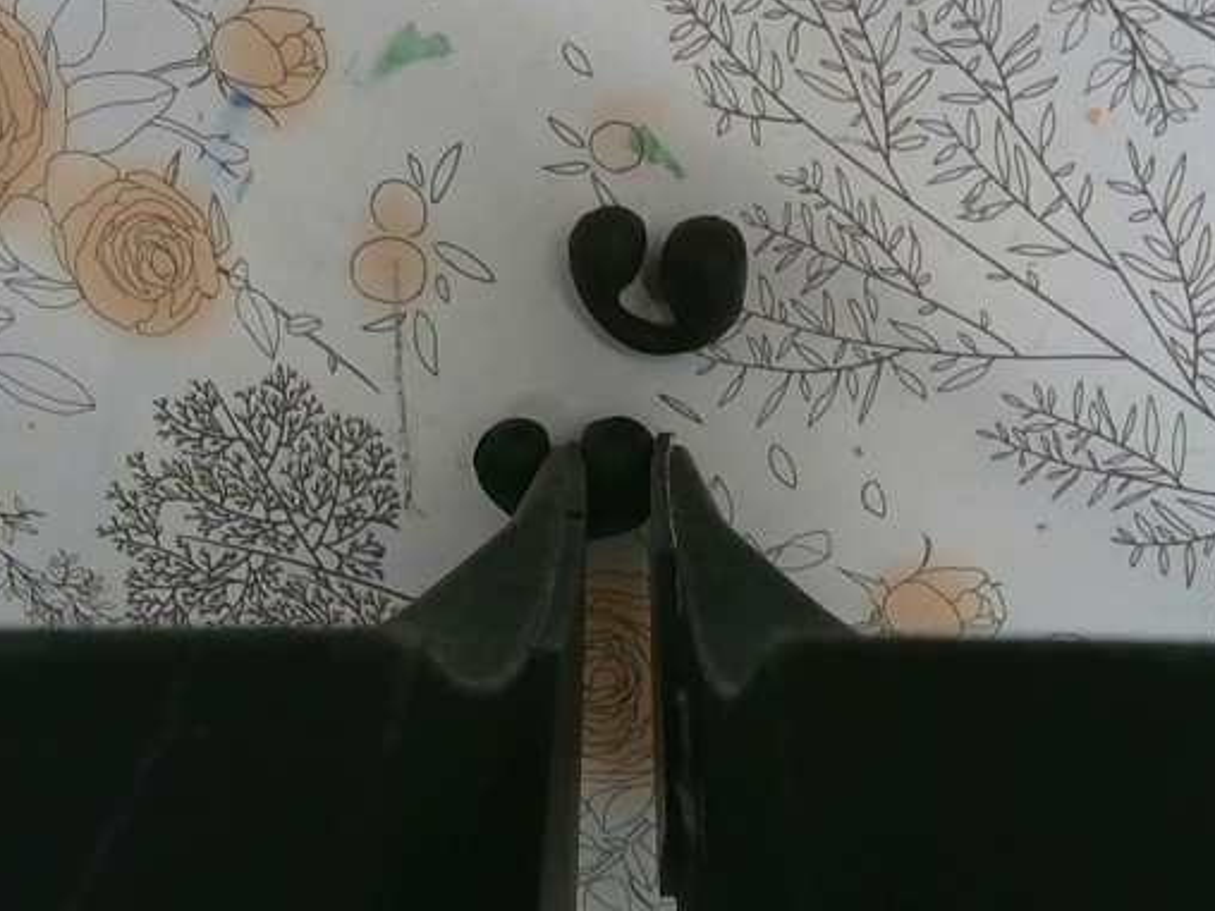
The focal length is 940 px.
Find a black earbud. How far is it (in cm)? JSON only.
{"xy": [704, 264], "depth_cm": 13.9}
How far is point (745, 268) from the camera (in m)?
0.14
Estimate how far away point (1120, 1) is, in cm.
13.7
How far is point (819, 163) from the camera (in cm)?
14.4
